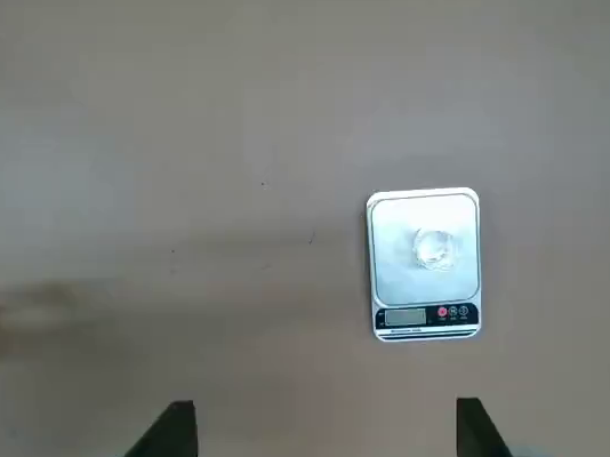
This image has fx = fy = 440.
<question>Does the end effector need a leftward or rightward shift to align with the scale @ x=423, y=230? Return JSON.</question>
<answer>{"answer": "right"}</answer>
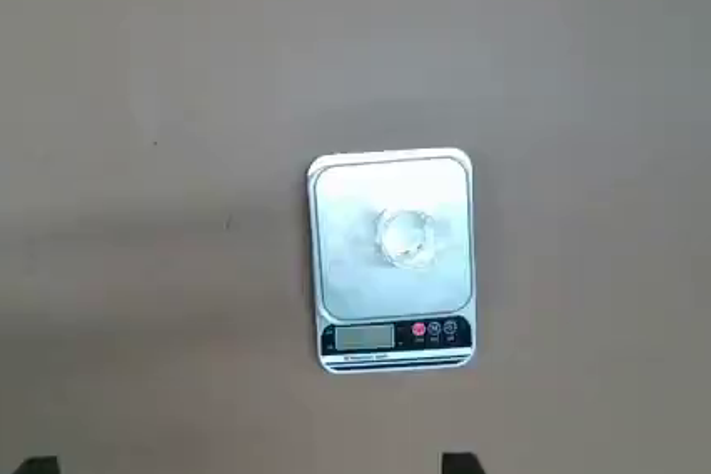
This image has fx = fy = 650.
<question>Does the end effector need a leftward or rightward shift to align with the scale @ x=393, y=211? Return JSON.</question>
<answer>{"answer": "right"}</answer>
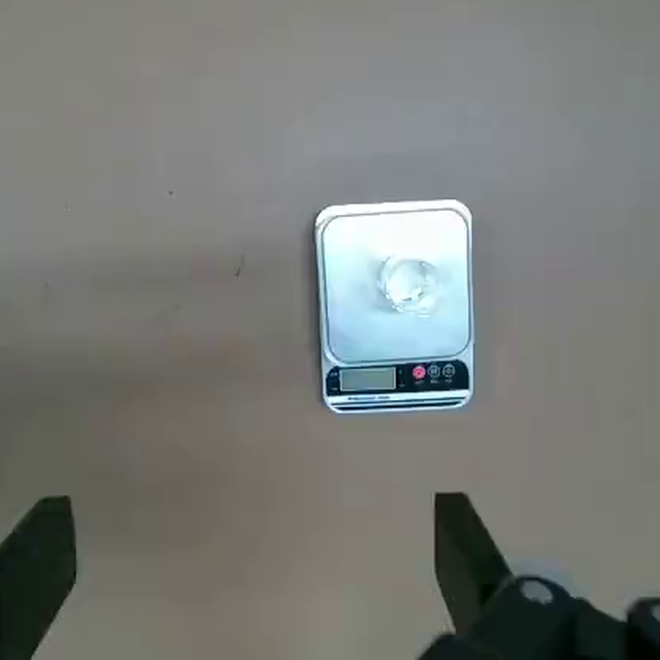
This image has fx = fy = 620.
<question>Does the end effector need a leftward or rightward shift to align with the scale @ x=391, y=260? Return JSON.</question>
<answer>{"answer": "right"}</answer>
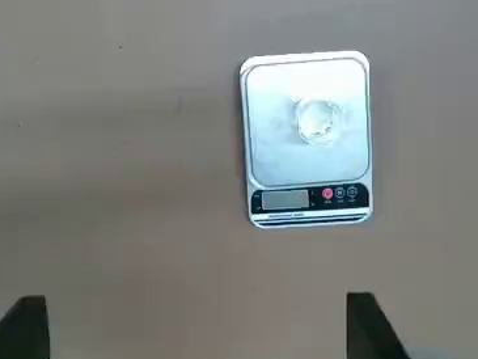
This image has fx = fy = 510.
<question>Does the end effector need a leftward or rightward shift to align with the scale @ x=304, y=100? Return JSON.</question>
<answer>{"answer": "right"}</answer>
